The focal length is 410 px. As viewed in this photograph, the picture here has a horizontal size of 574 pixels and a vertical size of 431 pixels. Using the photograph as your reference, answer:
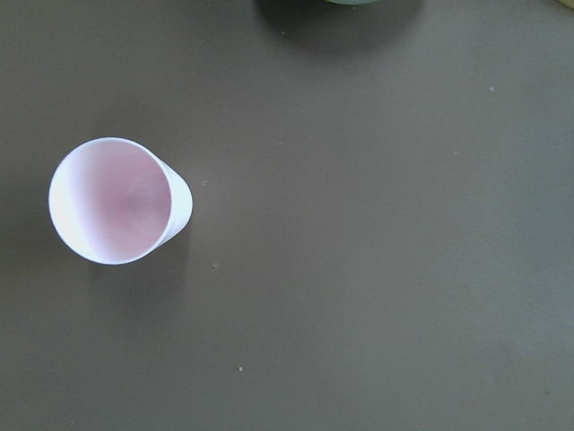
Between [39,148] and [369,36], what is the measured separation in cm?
27.9

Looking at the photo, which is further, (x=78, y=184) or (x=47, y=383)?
(x=47, y=383)

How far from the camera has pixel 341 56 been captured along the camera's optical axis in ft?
1.076

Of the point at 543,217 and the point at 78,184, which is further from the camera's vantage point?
the point at 543,217

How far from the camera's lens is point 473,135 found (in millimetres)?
325

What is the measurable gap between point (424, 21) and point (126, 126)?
0.822 feet

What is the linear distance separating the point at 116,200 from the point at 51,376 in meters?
0.157

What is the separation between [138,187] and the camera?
0.327 m

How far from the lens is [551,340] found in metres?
0.323

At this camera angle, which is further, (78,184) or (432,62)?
(432,62)

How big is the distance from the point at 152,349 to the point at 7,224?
157 millimetres

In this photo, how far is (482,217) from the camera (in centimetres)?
32.5

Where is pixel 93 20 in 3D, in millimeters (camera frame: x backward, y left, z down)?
(-334, 157, -157)

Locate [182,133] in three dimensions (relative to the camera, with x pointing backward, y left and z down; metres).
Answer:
(-0.332, 0.085, -0.065)

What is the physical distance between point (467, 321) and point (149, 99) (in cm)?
30.8

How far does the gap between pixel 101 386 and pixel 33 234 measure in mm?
135

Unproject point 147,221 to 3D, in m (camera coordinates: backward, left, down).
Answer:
(-0.331, 0.112, 0.006)

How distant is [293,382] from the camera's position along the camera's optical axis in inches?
12.97

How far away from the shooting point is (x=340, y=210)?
0.328 meters

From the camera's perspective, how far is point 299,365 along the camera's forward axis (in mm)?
329

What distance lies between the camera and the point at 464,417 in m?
0.326
